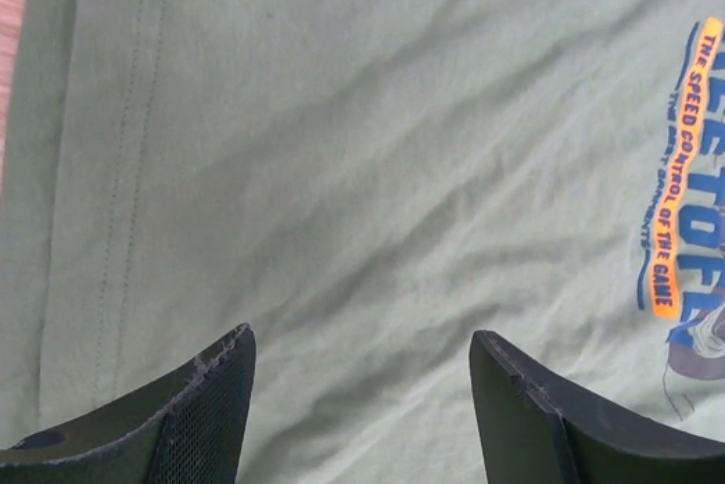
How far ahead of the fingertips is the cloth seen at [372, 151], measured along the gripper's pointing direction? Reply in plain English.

The gripper's remaining advance to be level with the cloth seen at [372, 151] is 3.0in.

